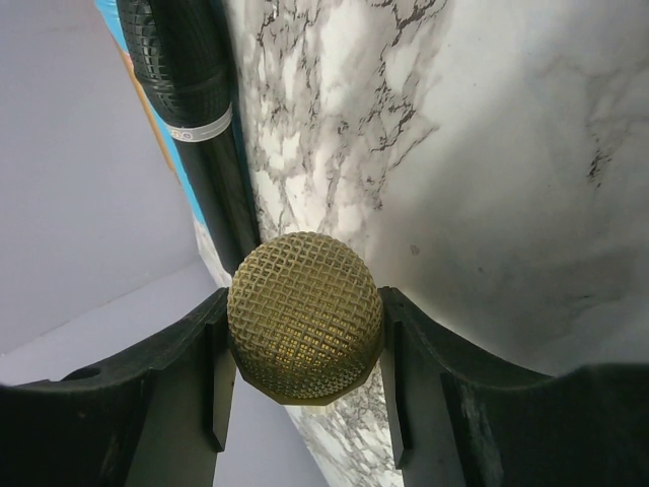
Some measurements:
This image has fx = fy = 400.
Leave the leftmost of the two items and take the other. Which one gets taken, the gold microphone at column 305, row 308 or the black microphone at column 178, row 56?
the gold microphone
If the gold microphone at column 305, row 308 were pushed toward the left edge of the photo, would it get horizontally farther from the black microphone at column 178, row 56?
no
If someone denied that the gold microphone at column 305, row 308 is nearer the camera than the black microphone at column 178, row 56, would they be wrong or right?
wrong
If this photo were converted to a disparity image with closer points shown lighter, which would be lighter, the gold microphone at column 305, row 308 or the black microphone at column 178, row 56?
the gold microphone
